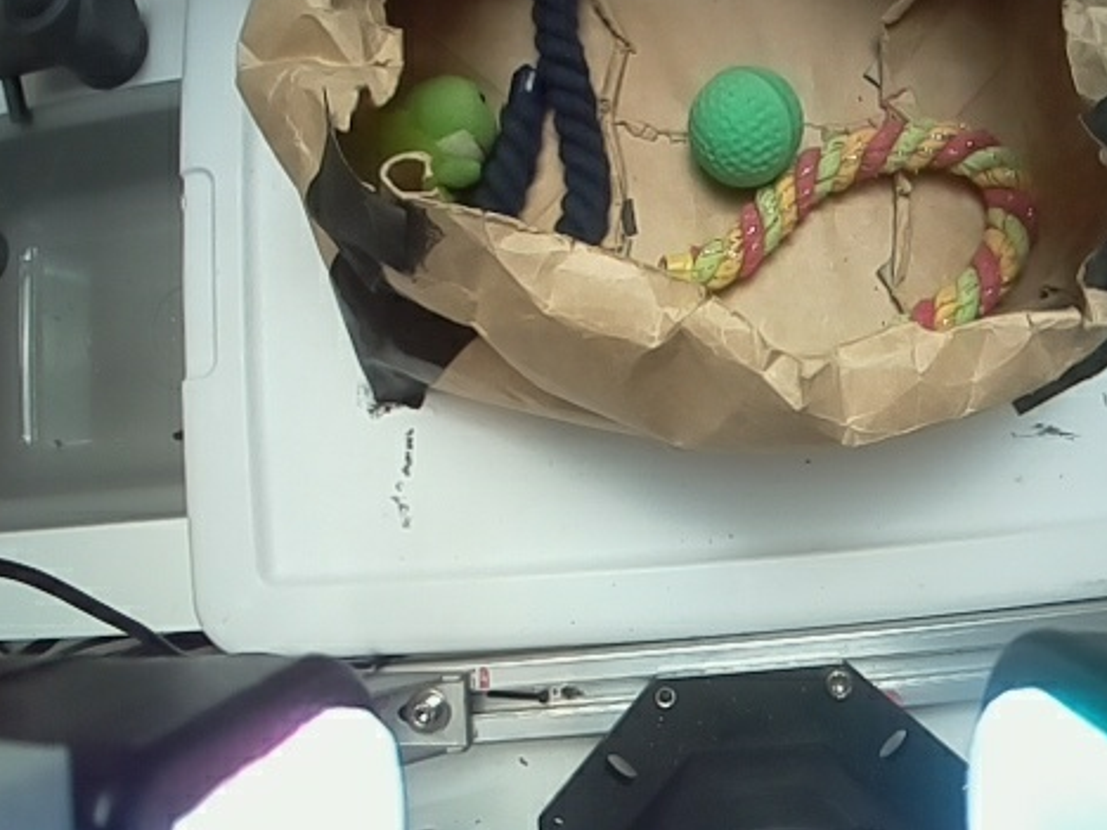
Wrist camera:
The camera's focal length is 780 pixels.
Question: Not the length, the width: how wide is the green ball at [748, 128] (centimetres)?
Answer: 4.2 centimetres

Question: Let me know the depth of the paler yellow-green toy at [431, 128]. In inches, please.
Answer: 10.4 inches

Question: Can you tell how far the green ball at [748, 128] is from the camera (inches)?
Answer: 10.8 inches

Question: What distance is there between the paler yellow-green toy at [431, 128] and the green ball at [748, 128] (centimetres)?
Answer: 11.0 centimetres

